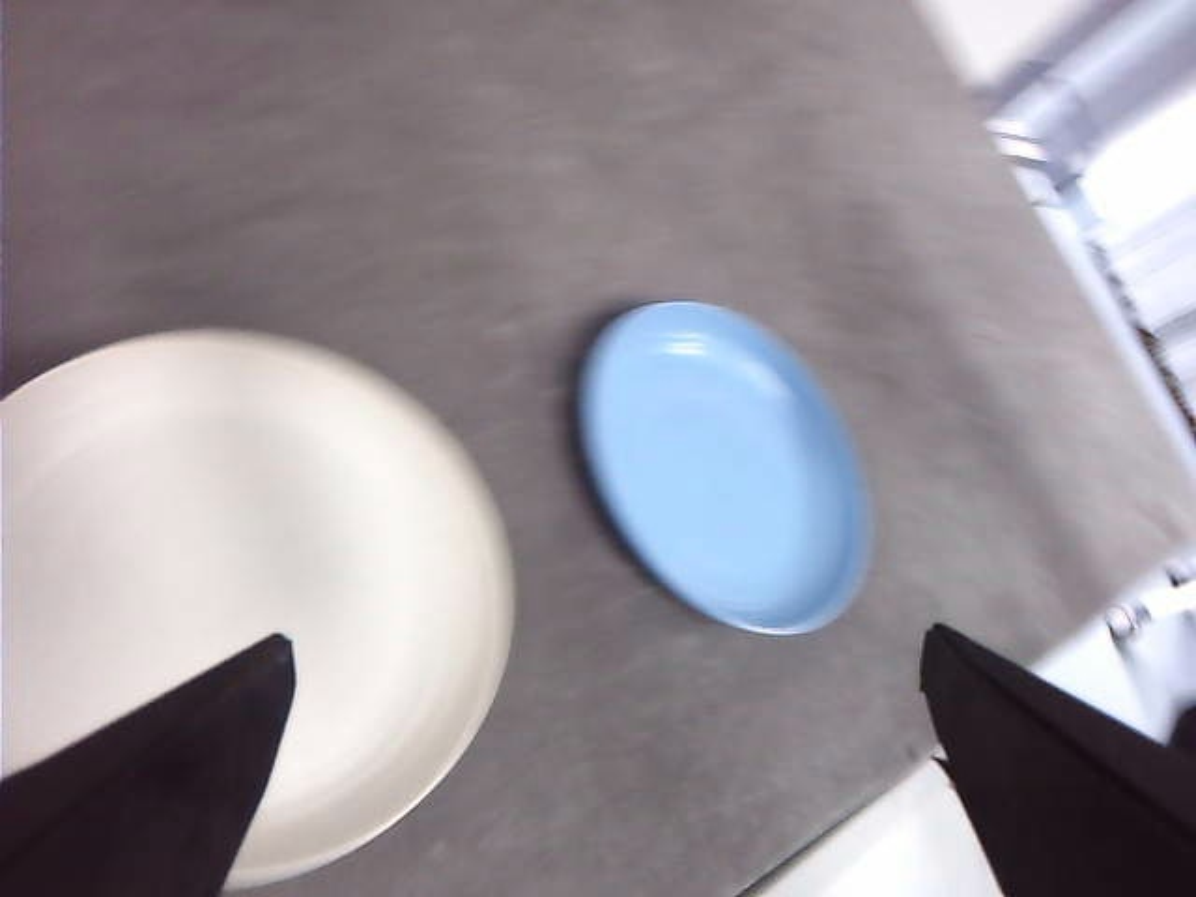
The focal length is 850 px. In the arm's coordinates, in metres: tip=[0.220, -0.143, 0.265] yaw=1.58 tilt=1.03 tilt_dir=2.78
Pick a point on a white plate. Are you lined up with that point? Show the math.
White plate: at (223, 580)
Going straight down, the gripper lands at: (265, 850)
Offset right in the picture ≈ -0.034 m
Offset up in the picture ≈ 0.091 m
Picture right, in the arm's axes = (cos(yaw), sin(yaw)) = (cos(1.58), sin(1.58)) = (-0.009, 1.000)
Picture up, in the arm's axes = (-sin(yaw), cos(yaw)) = (-1.000, -0.009)
Move = offset right · picture right + offset up · picture up = -0.034 · (-0.009, 1.000) + 0.091 · (-1.000, -0.009) = (-0.091, -0.035) m
New position = tip + move = (0.220, -0.143) + (-0.091, -0.035) = (0.129, -0.178) m
Distance to move = √((-0.091)² + (-0.035)²) = 0.097 m
Lined up (within 0.02 m)? 0.097 ≥ 0.02, so no
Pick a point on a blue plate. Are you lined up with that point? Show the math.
Blue plate: at (724, 464)
Going straight down, the gripper lands at: (265, 850)
Offset right in the picture ≈ 0.214 m
Offset up in the picture ≈ 0.220 m
Picture right, in the arm's axes = (cos(yaw), sin(yaw)) = (cos(1.58), sin(1.58)) = (-0.009, 1.000)
Picture up, in the arm's axes = (-sin(yaw), cos(yaw)) = (-1.000, -0.009)
Move = offset right · picture right + offset up · picture up = 0.214 · (-0.009, 1.000) + 0.220 · (-1.000, -0.009) = (-0.222, 0.212) m
New position = tip + move = (0.220, -0.143) + (-0.222, 0.212) = (-0.002, 0.069) m
Distance to move = √((-0.222)² + 0.212²) = 0.307 m
Lined up (within 0.02 m)? 0.307 ≥ 0.02, so no
